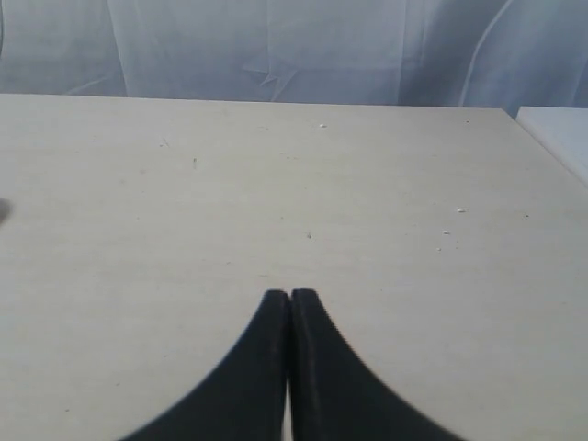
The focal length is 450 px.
1. What is the depth value of the surface at <345, 254>? Roughly is fine.
around 40 cm
2. What is the depth value of the surface at <356, 221>? Roughly is fine.
around 44 cm
3. What is the depth value of the surface at <175, 378>? Roughly is fine.
around 29 cm
4. What is the depth value of the surface at <64, 49>? Roughly is fine.
around 73 cm
5. What is the depth value of the surface at <34, 342>? Roughly is fine.
around 31 cm
6. What is the depth value of the surface at <523, 328>? Roughly is fine.
around 34 cm
7. I need to know: is the surface at <316, 48> over 130 cm from the camera?
no
